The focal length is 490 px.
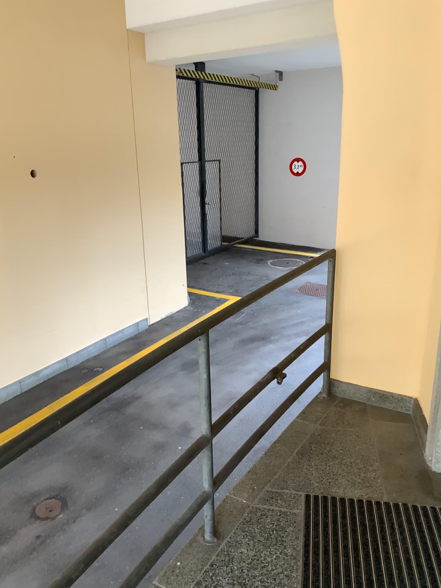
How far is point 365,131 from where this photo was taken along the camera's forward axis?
262 centimetres

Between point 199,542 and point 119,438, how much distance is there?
7.68 feet

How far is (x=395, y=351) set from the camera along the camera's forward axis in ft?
9.38

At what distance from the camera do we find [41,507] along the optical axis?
134 inches

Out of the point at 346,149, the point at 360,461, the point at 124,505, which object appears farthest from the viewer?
the point at 124,505

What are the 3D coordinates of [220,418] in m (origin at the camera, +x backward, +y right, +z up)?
(-1.81, 0.00, -0.48)

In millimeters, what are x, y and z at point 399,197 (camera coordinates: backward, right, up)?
(-2617, 965, 482)

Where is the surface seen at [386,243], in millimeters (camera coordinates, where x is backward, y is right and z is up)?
(-2721, 926, 245)

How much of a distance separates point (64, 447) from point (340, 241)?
287 centimetres

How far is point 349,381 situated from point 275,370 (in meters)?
0.84

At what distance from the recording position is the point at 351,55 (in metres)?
2.55

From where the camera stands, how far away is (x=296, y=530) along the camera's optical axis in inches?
79.1

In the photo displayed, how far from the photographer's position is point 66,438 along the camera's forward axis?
423cm

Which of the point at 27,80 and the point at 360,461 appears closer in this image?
the point at 360,461

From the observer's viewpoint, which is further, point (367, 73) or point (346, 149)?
point (346, 149)

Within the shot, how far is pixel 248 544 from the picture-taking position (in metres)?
1.94

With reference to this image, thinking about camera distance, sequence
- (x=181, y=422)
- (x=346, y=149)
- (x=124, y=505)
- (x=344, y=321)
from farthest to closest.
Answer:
(x=181, y=422) > (x=124, y=505) > (x=344, y=321) > (x=346, y=149)

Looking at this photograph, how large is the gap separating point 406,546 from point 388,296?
4.34 ft

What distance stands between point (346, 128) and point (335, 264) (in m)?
0.75

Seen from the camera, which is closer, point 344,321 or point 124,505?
point 344,321

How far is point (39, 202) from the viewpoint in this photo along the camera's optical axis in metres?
4.91

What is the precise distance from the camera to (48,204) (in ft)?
16.3

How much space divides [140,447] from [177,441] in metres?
0.31
